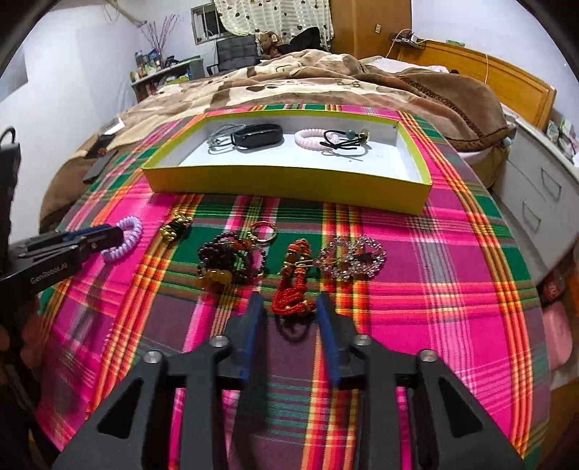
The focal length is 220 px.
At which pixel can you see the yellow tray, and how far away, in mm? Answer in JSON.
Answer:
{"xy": [290, 181], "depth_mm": 172}

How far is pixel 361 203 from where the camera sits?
0.568 feet

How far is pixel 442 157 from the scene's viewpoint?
0.757ft

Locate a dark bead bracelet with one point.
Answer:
[226, 259]

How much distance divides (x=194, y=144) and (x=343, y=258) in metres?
0.26

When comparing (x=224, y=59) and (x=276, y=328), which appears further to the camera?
(x=224, y=59)

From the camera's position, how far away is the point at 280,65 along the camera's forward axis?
101.2 cm

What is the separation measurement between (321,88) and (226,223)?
2.424ft

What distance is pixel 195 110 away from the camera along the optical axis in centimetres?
61.5

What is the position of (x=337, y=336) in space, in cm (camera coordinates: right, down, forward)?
(2.0, 3.7, 8.1)

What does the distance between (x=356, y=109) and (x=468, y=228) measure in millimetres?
310

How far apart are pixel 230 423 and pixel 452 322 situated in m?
0.14

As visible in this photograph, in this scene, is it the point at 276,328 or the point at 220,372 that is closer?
the point at 220,372

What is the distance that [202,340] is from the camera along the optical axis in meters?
0.12

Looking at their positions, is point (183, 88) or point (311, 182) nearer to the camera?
point (311, 182)

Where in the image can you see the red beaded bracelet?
(295, 278)

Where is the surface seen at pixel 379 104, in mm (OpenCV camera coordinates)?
(273, -415, 535)

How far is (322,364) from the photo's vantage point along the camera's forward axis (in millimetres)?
104

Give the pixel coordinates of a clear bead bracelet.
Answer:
(351, 257)

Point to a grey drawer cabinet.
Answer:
[543,188]

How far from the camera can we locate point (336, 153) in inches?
9.11

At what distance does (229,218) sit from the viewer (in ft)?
0.59
